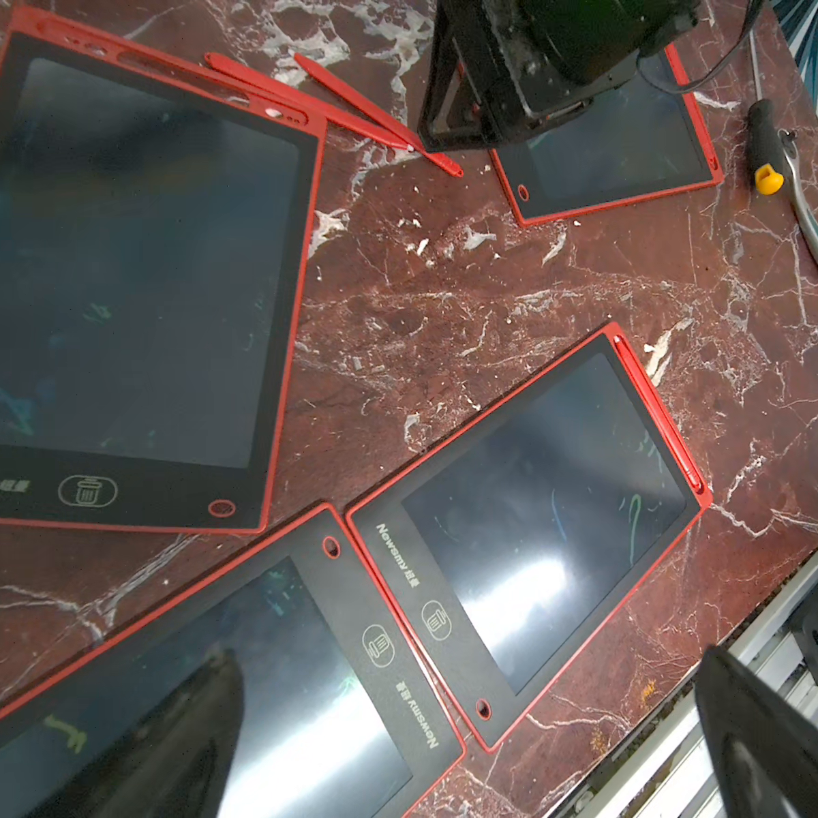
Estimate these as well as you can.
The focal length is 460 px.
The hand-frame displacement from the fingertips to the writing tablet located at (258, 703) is 3.8 inches left, 4.7 inches down and 2.6 inches forward.
